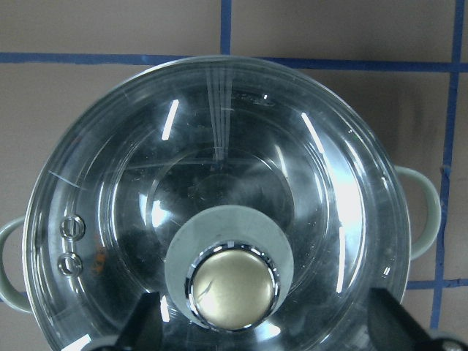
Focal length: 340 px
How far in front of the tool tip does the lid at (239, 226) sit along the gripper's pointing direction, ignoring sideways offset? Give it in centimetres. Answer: 2.1 centimetres
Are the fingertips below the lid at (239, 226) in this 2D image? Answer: yes
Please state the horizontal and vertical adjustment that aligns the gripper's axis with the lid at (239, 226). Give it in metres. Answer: 0.011 metres left and 0.029 metres up
